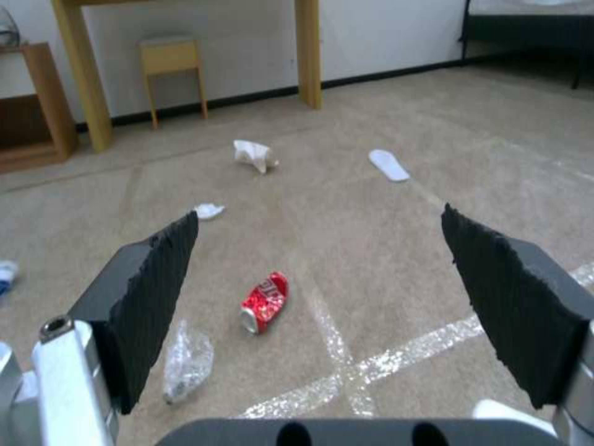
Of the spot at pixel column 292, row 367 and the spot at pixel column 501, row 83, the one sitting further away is the spot at pixel column 501, row 83.
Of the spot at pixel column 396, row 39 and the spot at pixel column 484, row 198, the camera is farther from the spot at pixel column 396, row 39.
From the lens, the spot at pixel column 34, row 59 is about 1.53 m away.
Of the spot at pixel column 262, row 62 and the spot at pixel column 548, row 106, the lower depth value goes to the spot at pixel column 548, row 106.
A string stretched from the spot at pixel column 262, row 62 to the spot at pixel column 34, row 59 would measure 1.36 m.
